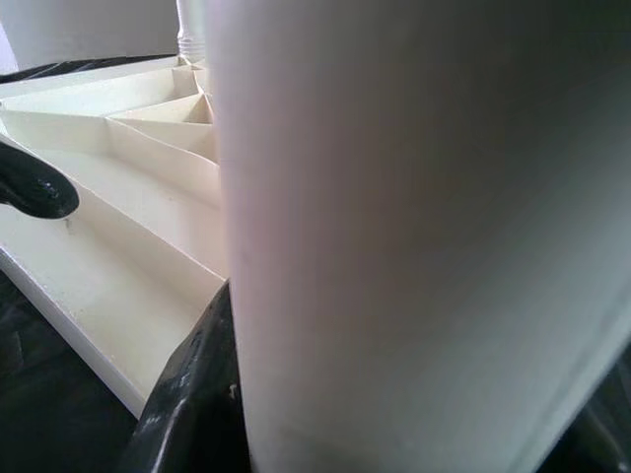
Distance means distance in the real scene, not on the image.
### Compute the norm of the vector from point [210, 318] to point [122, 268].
154 mm

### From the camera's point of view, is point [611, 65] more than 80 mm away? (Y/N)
N

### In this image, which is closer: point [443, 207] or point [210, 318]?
point [443, 207]

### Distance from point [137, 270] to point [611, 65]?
205 mm

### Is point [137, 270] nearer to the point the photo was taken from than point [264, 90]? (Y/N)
N

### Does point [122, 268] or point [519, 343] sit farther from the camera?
point [122, 268]

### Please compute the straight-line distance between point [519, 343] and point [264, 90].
46 mm

